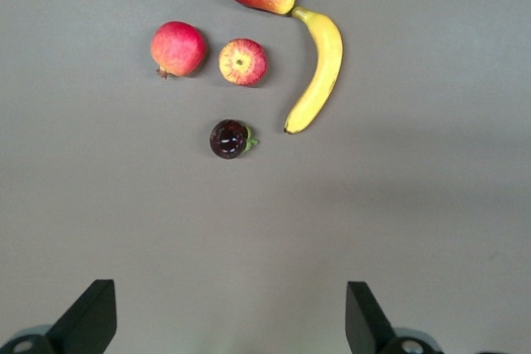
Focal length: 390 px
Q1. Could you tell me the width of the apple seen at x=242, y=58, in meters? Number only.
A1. 0.069

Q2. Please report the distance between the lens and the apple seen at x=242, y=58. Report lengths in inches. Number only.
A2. 22.2

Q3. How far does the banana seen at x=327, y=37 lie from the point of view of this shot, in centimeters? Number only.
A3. 57.4

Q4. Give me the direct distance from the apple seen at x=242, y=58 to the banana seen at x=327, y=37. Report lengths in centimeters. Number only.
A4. 12.9

